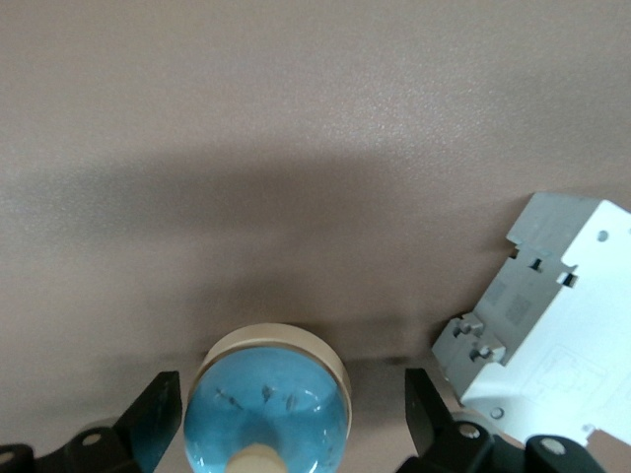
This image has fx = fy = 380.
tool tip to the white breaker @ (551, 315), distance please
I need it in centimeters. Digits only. 10.2
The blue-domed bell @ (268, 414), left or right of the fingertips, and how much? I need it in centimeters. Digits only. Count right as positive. -0.5
